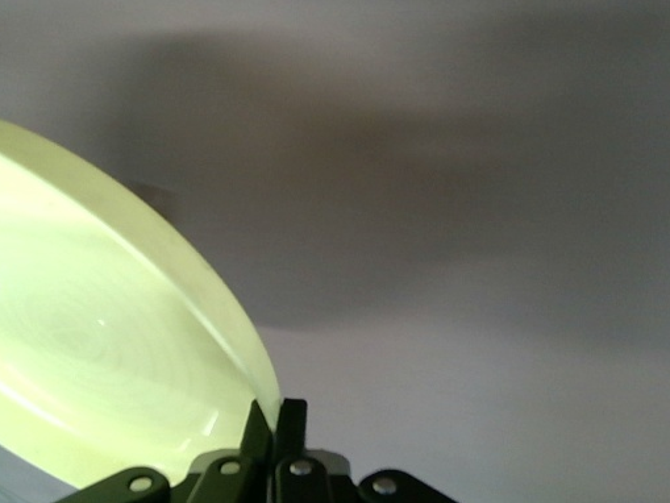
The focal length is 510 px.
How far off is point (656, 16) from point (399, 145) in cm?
10.7

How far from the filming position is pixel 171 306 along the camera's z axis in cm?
14.8

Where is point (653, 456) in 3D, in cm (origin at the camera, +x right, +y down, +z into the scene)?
(18.6, 12.0, 30.4)

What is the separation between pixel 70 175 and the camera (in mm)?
114

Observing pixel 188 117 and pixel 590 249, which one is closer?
pixel 590 249

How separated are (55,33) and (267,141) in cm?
12.6

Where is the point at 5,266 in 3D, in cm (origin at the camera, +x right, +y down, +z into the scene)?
(-10.3, 0.5, 15.4)

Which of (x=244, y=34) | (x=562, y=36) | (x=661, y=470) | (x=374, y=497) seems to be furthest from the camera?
(x=661, y=470)

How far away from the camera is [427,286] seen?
0.924ft

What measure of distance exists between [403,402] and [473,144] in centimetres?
18.9

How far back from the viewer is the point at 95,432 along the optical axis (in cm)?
19.8

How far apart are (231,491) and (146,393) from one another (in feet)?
0.269

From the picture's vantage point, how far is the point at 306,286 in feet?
1.014

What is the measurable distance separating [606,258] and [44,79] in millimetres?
309

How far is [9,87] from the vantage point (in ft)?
0.944

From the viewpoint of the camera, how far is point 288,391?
0.376 meters

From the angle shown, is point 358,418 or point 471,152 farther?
point 358,418

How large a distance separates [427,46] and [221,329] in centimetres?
14.9

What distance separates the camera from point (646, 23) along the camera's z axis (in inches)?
7.22

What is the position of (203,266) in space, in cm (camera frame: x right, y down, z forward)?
(-3.4, 0.4, 13.1)

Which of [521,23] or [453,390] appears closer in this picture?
[521,23]

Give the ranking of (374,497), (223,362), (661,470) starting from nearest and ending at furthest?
(374,497), (223,362), (661,470)

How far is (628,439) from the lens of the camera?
0.302 metres
